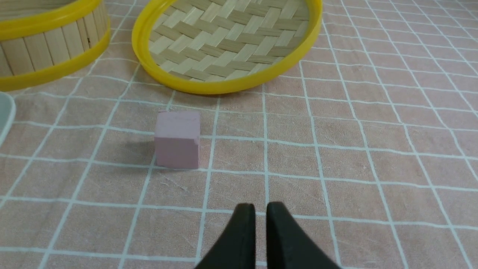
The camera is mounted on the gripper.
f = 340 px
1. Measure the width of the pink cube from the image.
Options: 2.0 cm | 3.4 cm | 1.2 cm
3.4 cm
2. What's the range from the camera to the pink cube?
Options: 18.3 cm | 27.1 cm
27.1 cm
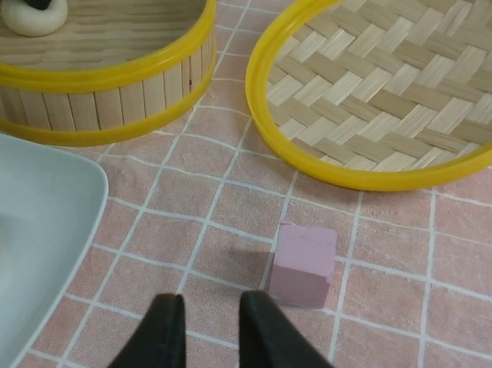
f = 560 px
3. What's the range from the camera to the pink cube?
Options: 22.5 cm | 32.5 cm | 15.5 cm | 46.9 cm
32.5 cm
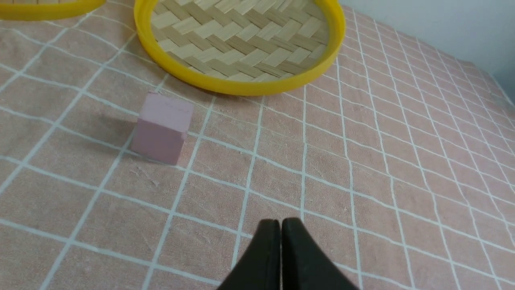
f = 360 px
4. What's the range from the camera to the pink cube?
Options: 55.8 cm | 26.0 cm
26.0 cm
